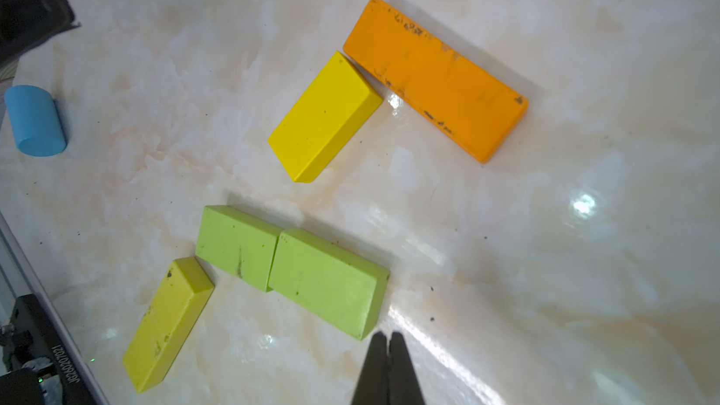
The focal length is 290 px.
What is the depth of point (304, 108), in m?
0.152
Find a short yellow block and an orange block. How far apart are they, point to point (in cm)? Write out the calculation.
Short yellow block: pixel (339, 101), depth: about 14.4 cm
Orange block: pixel (469, 105), depth: about 12.1 cm
Difference across the image: about 5.9 cm
Depth difference = 14.4 - 12.1 = 2.3 cm
Straight-line distance = sqrt(difference across the image^2 + depth difference^2) = sqrt(5.9^2 + 2.3^2) = 6.3 cm
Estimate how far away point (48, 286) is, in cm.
28.2
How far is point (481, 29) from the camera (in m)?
0.134
